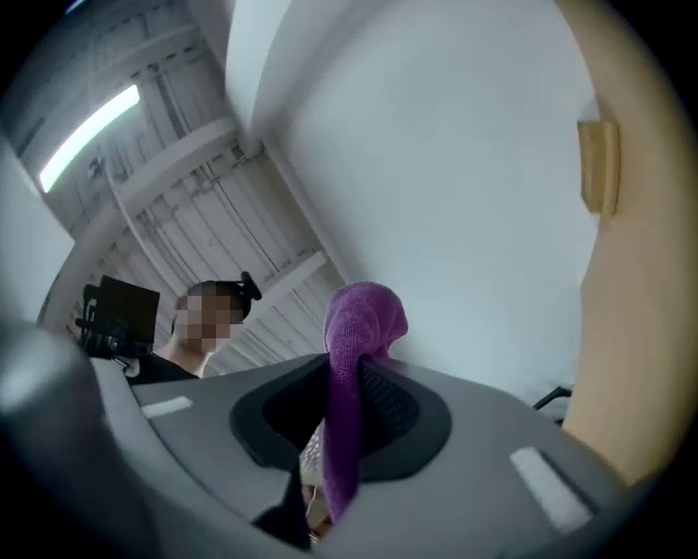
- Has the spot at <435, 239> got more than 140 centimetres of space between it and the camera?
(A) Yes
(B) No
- B
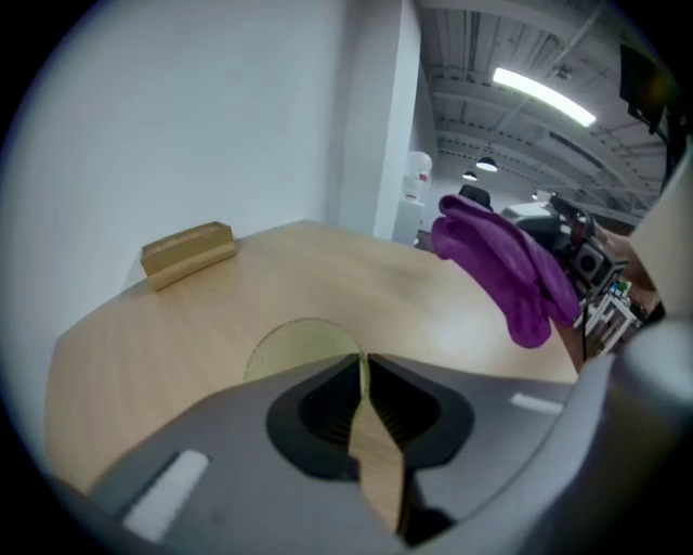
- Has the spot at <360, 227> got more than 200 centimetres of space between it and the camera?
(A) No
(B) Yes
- A
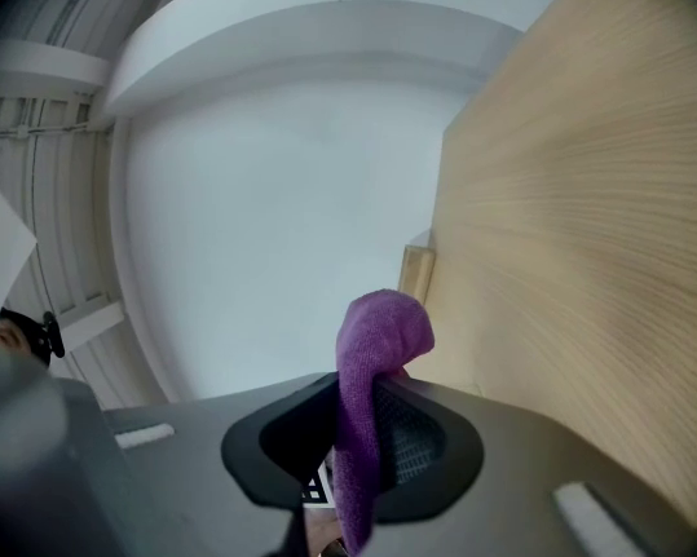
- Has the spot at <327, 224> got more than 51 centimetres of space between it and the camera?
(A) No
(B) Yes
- B
